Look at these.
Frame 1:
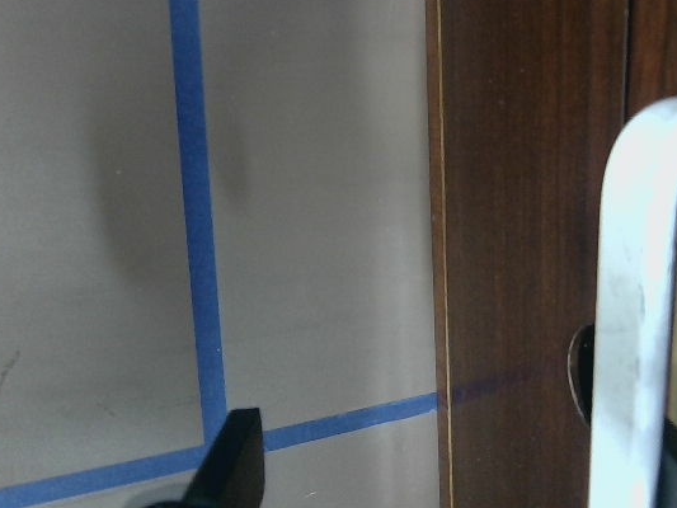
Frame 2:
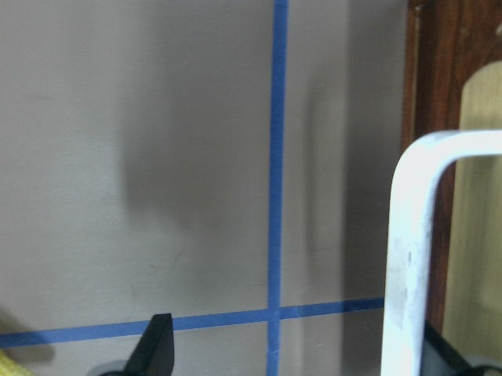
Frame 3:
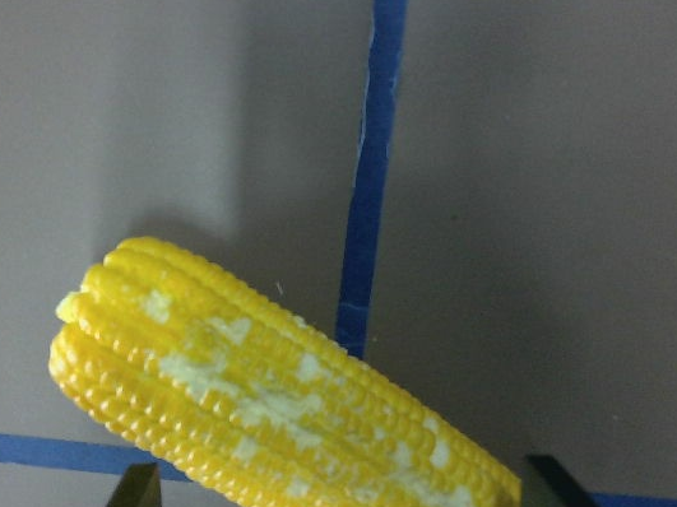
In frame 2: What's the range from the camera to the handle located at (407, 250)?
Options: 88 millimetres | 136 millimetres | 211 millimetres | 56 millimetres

136 millimetres

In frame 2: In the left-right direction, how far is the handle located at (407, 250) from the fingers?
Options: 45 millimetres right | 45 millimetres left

45 millimetres right

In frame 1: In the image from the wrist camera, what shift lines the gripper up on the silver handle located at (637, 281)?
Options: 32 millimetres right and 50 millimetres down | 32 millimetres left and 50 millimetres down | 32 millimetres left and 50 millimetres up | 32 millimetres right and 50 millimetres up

32 millimetres right and 50 millimetres up

